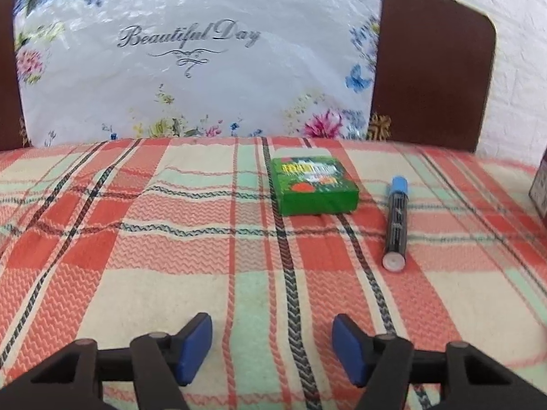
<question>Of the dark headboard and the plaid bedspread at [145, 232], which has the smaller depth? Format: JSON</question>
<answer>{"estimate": "plaid bedspread"}</answer>
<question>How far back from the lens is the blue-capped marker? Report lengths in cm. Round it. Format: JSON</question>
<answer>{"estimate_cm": 23}</answer>
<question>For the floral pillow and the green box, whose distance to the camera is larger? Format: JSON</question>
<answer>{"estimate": "floral pillow"}</answer>
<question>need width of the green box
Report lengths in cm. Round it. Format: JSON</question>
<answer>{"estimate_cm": 6}</answer>
